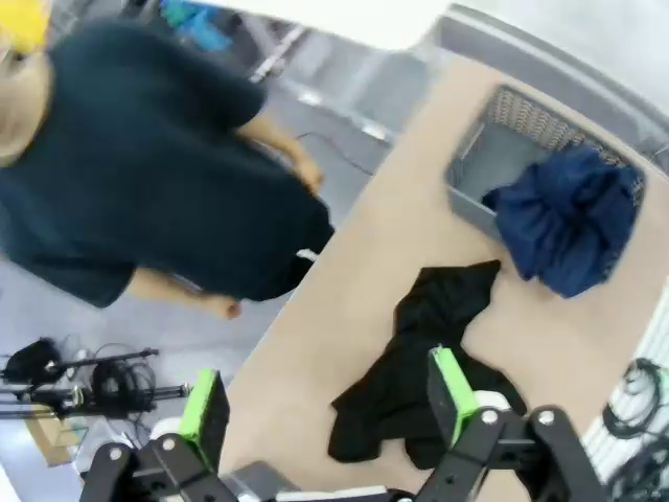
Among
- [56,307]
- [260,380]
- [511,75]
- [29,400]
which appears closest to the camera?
[260,380]

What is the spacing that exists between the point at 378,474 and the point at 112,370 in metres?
1.823

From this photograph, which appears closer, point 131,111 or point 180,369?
point 131,111

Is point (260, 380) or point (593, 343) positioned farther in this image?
point (260, 380)

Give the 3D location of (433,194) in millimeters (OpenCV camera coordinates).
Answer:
(180, -107, 660)

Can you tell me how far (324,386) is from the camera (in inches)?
25.40

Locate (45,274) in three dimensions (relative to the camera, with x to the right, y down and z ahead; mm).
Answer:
(-454, 33, 473)

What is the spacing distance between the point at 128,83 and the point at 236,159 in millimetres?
239

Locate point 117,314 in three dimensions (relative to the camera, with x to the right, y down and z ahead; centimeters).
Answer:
(-122.3, 34.5, 188.5)

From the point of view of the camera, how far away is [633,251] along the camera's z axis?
0.536m

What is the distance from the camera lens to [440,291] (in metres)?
0.592

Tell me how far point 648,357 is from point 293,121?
5.752ft

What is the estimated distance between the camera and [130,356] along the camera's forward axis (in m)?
1.584

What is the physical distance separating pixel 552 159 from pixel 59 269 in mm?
769

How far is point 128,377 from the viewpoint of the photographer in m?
1.773

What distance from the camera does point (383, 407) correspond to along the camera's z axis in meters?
0.566

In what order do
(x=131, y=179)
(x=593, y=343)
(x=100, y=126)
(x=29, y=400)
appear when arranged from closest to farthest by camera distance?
1. (x=100, y=126)
2. (x=131, y=179)
3. (x=593, y=343)
4. (x=29, y=400)

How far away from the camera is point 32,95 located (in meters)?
0.307

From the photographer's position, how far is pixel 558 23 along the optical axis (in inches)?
50.74

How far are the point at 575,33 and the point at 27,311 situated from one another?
3833 millimetres

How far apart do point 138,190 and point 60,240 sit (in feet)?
0.447

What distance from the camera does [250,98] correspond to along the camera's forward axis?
0.605 metres

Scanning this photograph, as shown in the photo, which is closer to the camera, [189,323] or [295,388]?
[295,388]
